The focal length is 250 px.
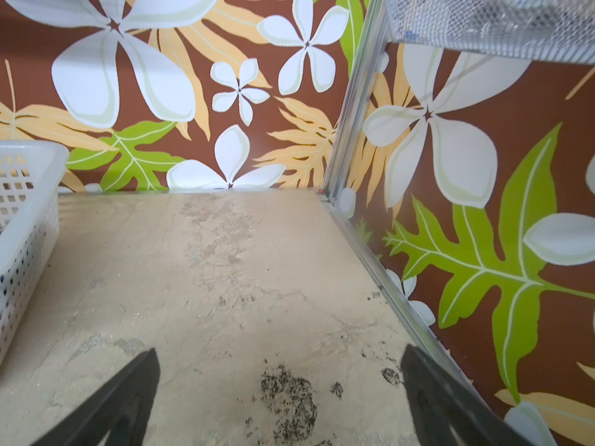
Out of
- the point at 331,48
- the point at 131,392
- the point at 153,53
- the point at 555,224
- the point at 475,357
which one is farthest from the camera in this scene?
the point at 331,48

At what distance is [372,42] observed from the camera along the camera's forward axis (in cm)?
41.7

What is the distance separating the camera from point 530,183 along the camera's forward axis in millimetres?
253

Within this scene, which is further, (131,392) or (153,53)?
(153,53)

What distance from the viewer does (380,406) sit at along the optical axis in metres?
0.23

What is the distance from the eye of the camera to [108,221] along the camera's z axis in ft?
1.09

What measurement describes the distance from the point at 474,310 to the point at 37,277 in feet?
1.57

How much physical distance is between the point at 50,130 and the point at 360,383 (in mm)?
520

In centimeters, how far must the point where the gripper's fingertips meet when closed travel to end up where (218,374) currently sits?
16.3

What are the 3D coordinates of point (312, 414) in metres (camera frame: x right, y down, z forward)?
(0.012, 0.152, 0.216)

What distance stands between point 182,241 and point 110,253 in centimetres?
8.5

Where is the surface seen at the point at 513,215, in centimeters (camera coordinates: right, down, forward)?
(21.3, -0.7, 26.8)

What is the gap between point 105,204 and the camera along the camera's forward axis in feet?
1.19

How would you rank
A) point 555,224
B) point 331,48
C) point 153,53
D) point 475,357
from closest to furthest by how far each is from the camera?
point 555,224, point 475,357, point 153,53, point 331,48

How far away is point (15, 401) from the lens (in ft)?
0.58

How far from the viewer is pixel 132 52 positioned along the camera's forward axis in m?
0.33

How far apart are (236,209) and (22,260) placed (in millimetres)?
262

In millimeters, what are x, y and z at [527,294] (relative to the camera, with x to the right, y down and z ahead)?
(221, 64, 261)

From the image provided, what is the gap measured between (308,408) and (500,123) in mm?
319

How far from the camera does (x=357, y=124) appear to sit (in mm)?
483

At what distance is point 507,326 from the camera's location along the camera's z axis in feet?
0.91

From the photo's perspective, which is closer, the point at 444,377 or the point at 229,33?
the point at 444,377

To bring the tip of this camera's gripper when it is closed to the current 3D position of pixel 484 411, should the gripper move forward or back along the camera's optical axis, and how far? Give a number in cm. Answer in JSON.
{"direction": "back", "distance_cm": 2.5}

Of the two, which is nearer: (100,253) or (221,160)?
(100,253)

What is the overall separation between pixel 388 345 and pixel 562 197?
0.20m

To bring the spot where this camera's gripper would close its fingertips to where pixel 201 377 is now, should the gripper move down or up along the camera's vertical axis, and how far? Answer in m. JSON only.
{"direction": "down", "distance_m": 0.078}

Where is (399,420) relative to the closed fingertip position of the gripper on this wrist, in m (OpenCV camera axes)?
(0.095, 0.111, 0.133)
